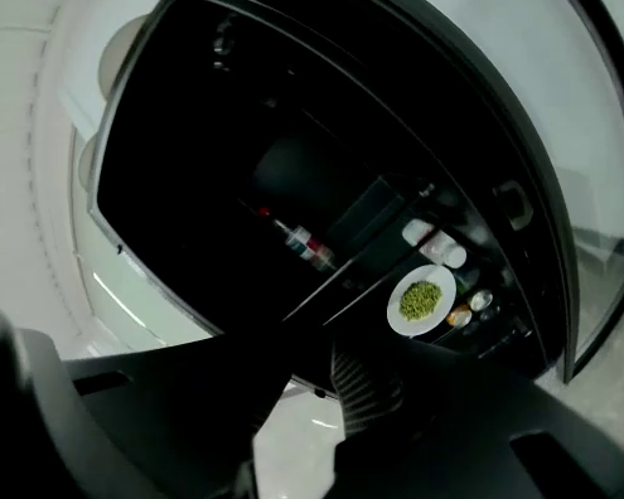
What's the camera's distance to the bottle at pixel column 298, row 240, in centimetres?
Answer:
44.4 centimetres from the camera.
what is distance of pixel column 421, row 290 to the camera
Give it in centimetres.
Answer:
Somewhere near 34.2 centimetres.
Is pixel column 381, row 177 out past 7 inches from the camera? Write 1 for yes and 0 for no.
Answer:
1
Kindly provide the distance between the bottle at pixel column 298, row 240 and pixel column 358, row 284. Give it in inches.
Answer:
Estimated: 8.1 inches.
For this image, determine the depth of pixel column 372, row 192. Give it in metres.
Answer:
It's roughly 0.415 metres from the lens.
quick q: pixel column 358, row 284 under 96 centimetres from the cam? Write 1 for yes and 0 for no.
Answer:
1
